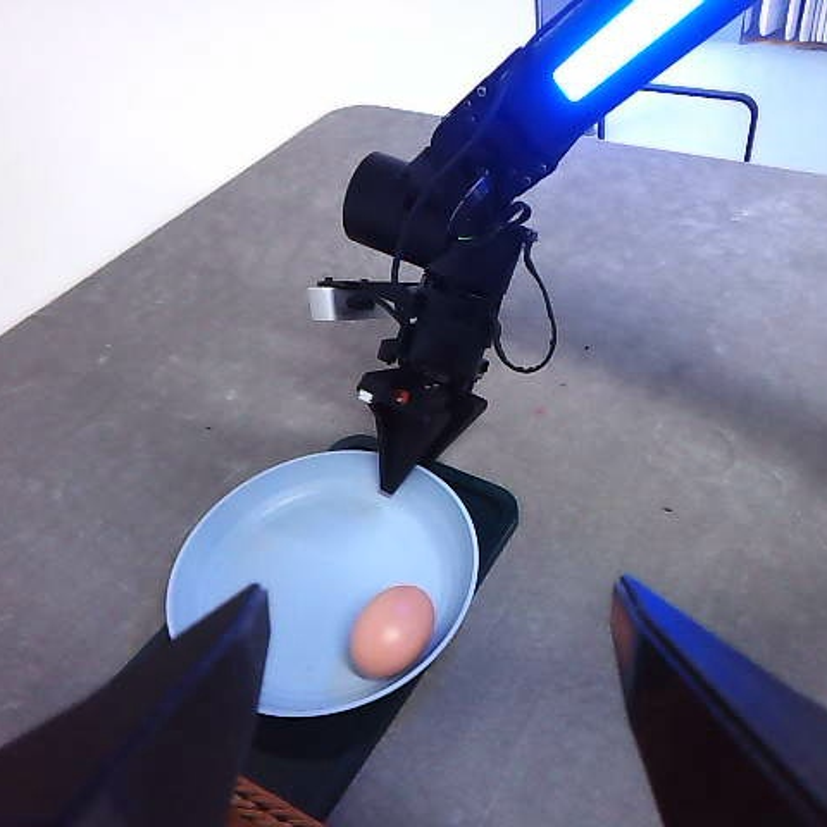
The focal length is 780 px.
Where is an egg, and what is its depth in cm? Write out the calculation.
Pixel: (393, 628)
Endpoints: (391, 588), (391, 676)
Size in pixels = 676 - 588 = 88 px
Real size ≈ 5.1 cm
Distance = focal length × real size / size in pixels = 780 × 5.1 / 88 = 45.2 cm
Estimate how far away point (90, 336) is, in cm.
78.2
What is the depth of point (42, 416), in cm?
70.0
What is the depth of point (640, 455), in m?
0.604
